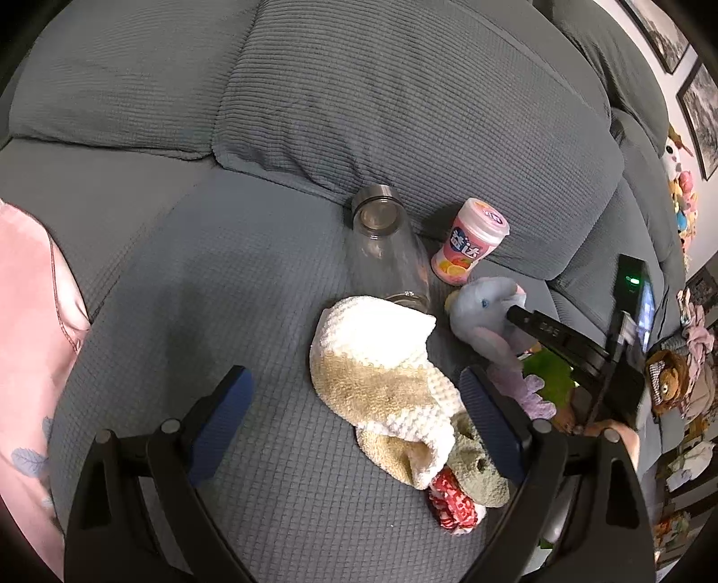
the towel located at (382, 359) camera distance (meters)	0.217
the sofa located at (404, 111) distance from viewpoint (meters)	0.278
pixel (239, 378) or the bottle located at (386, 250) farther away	bottle located at (386, 250)
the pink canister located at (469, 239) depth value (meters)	0.303
